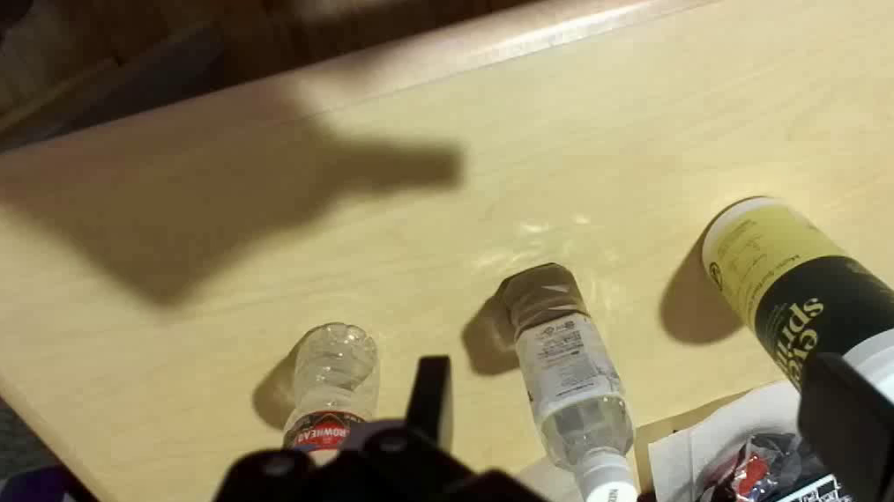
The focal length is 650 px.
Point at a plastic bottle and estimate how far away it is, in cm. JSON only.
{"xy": [332, 387], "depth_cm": 45.7}
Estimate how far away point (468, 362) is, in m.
0.559
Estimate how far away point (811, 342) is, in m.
0.390
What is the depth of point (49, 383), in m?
0.507
